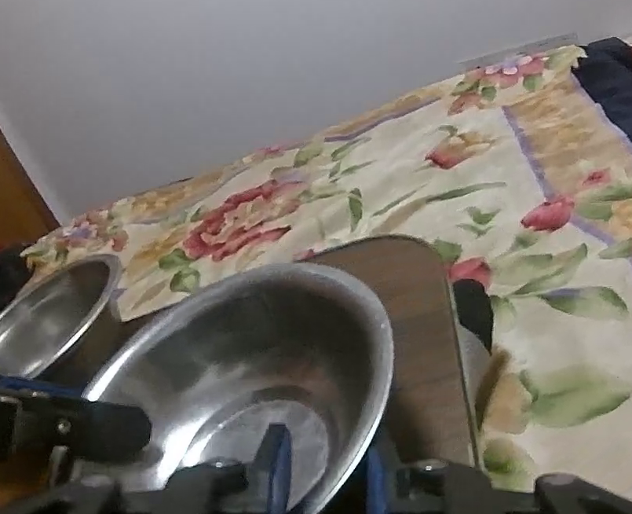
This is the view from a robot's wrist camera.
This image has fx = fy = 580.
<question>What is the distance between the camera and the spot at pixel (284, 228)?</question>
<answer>about 1.018 m</answer>
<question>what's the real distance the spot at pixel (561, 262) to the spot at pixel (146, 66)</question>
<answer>about 1.793 m</answer>
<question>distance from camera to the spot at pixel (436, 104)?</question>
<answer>about 1.183 m</answer>
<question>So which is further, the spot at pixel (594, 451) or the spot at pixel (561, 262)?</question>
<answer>the spot at pixel (561, 262)</answer>
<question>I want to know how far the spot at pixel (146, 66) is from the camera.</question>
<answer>about 2.010 m</answer>
